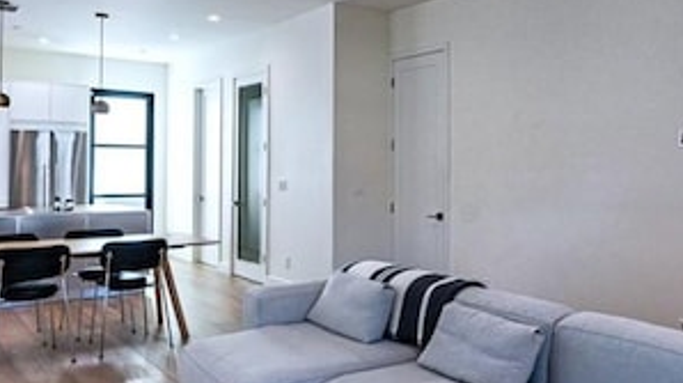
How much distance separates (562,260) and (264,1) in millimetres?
3606

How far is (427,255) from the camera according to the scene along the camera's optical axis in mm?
6350

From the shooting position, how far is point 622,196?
14.9 feet

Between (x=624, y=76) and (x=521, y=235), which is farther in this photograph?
(x=521, y=235)

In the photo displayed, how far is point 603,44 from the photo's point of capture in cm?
463

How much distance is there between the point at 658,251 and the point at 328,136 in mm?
3219

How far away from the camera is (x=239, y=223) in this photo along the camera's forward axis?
8360mm

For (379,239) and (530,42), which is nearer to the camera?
(530,42)

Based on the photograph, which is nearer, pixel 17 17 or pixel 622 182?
pixel 622 182

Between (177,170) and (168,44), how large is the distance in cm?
198

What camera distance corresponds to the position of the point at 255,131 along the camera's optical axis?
8057 mm

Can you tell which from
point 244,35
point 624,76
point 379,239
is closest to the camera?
point 624,76

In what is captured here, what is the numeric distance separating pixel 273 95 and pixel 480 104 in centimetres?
267

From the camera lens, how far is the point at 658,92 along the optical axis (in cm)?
431

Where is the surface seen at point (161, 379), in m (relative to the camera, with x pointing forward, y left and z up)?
(4.37, 1.12, -1.18)

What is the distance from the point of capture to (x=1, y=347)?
5.18 m

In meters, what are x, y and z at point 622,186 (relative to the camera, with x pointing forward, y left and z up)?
(4.55, -1.95, 0.03)

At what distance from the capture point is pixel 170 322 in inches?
231

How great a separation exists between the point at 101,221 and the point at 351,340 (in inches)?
166

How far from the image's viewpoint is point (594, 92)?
4.71 metres

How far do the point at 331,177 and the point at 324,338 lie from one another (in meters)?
3.00

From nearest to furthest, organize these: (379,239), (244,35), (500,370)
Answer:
(500,370) → (379,239) → (244,35)

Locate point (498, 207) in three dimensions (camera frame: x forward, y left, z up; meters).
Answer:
(5.54, -1.32, -0.13)
